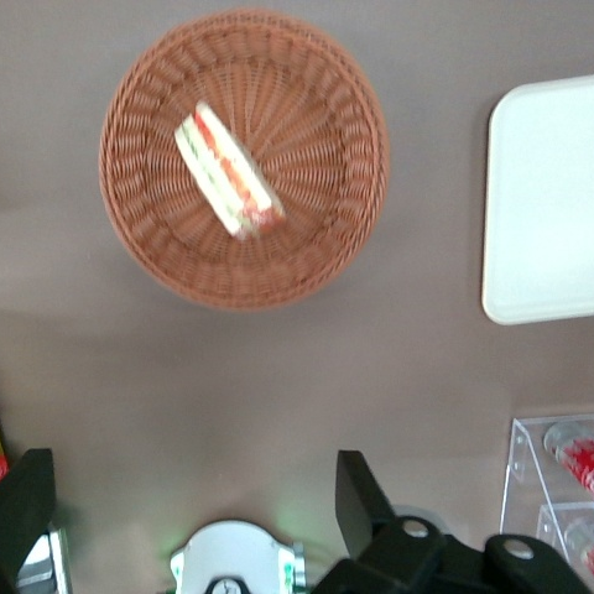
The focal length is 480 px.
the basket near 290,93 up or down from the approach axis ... up
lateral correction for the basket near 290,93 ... right
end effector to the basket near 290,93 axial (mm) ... 379
